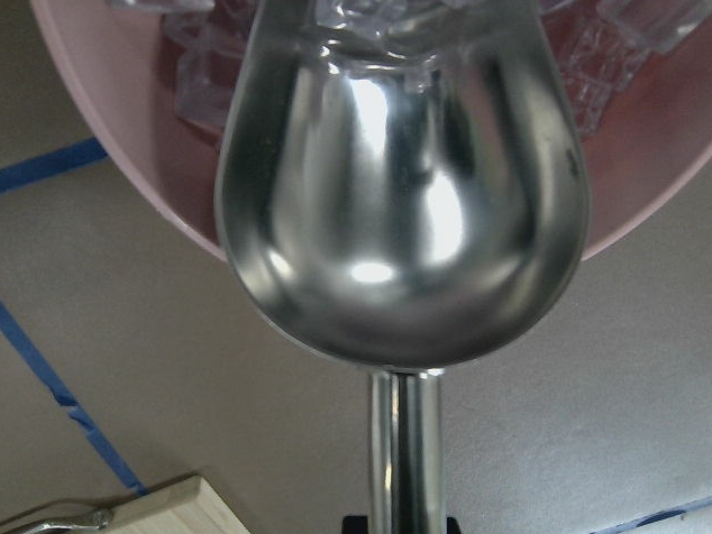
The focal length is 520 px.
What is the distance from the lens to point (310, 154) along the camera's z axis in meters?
0.141

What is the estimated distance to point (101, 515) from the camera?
1.092 feet

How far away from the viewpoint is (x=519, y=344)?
314 mm

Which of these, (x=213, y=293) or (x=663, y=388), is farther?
(x=663, y=388)

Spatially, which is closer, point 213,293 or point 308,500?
point 213,293

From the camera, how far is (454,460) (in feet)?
1.164

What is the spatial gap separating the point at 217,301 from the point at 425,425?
0.180 m

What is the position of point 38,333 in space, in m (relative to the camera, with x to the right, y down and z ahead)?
(-0.167, 0.035, 0.274)

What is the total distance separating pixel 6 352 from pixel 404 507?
0.254 meters

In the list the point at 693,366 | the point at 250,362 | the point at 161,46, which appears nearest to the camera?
the point at 161,46

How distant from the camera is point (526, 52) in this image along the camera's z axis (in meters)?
0.153

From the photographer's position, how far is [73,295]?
266mm

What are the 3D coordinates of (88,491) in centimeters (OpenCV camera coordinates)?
(-17.1, 14.4, 33.1)

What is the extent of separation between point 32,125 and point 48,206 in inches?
1.50

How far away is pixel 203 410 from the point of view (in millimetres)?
311

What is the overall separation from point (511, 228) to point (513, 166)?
1.9 centimetres

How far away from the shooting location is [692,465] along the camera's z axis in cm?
38.6

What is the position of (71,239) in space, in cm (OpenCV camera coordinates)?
(-13.8, -1.3, 25.2)

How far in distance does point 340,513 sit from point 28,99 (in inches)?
12.39

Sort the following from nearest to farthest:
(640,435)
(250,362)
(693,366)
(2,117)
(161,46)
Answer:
(161,46)
(2,117)
(250,362)
(693,366)
(640,435)

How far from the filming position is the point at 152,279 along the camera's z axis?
26.6 centimetres

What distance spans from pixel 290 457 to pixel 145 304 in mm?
139
